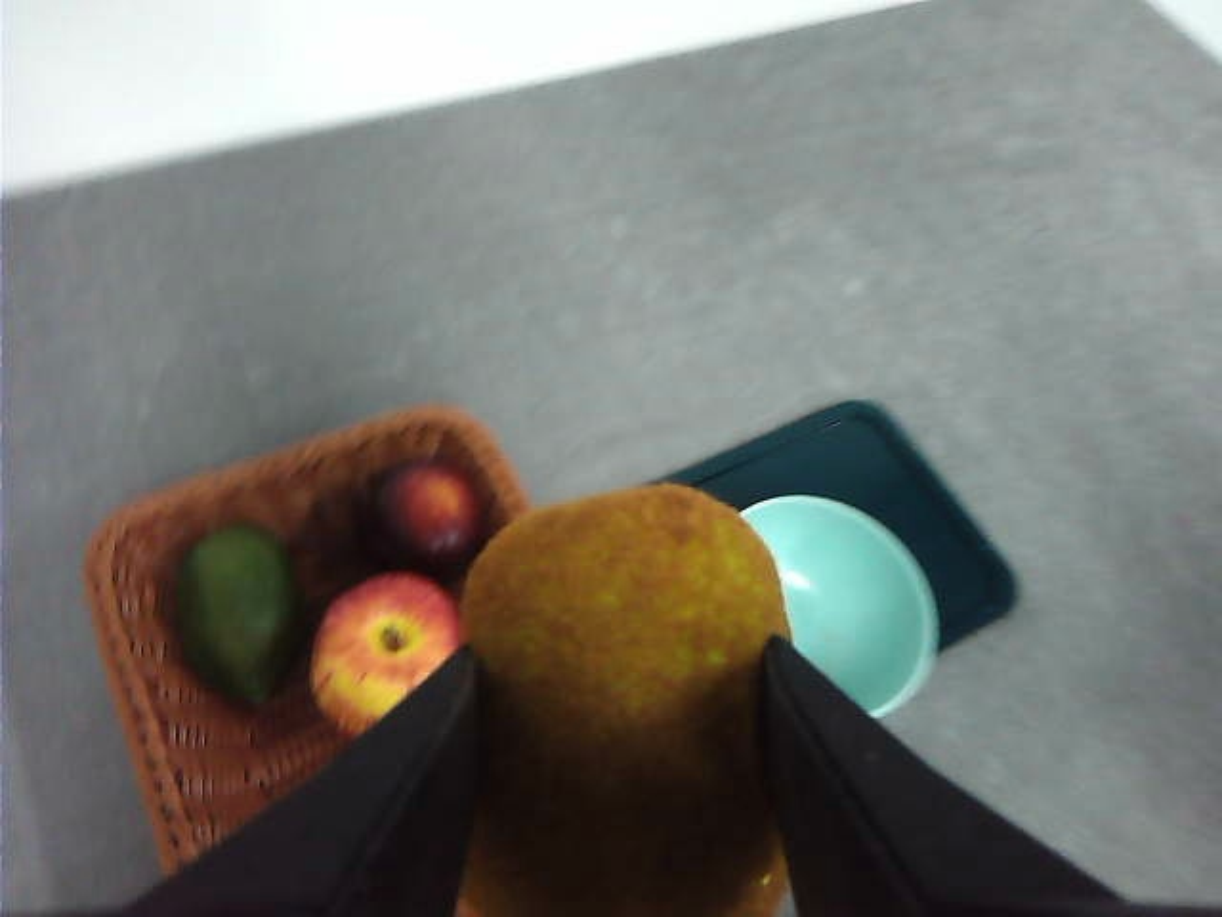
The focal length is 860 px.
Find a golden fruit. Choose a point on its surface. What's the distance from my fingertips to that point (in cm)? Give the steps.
Where the fingertips would meet: pixel (632, 668), depth ≈ 12.3 cm
Golden fruit: pixel (625, 669), depth ≈ 10.9 cm
Forward = object depth − fingertip depth = 10.9 − 12.3 = -1.4 cm
Right of the fingertips ≈ -0.1 cm
Down from the fingertips ≈ -0.3 cm
Straight-line distance = √(forward² + right² + down²) = √((-1.4)² + (-0.1)² + (-0.3)²) = 1.4 cm
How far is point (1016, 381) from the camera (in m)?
0.621
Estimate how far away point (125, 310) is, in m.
0.535
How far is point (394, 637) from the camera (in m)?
0.380
